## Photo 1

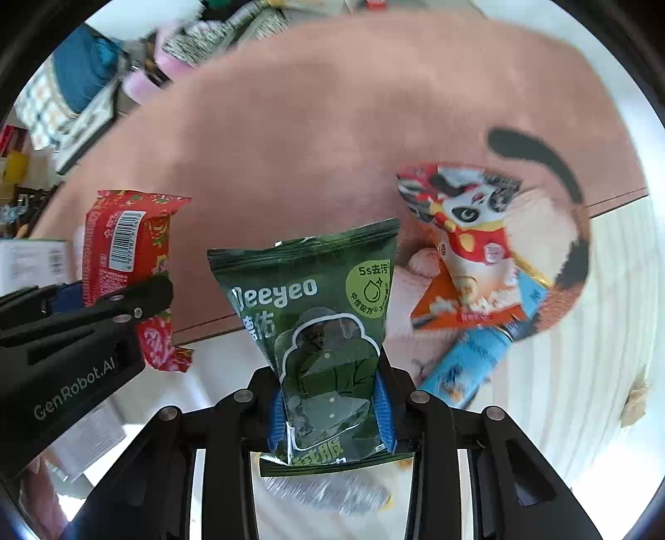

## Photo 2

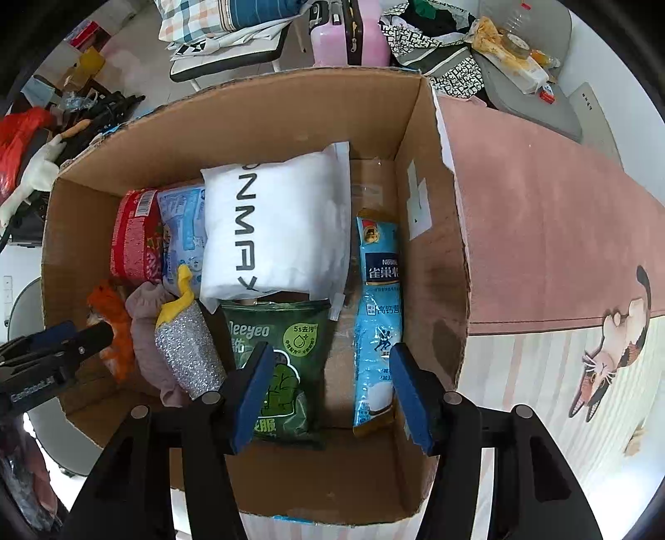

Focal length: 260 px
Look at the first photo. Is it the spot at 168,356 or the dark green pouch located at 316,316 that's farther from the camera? the spot at 168,356
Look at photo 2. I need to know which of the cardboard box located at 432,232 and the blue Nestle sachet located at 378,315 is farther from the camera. the blue Nestle sachet
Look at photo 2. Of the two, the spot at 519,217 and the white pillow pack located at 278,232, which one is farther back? the spot at 519,217
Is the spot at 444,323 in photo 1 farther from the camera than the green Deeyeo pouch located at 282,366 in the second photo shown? no
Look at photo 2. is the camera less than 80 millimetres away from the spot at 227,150 no
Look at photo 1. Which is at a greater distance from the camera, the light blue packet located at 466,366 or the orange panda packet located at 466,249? the light blue packet
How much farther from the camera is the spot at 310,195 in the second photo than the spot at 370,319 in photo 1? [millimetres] 63 millimetres
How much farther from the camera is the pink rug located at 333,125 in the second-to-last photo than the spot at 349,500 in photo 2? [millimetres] 40 millimetres
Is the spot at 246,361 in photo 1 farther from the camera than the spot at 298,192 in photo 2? yes
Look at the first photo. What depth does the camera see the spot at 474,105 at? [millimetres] 144 millimetres
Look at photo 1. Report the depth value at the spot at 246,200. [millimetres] 162 millimetres
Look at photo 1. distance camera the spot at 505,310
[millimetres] 134 millimetres
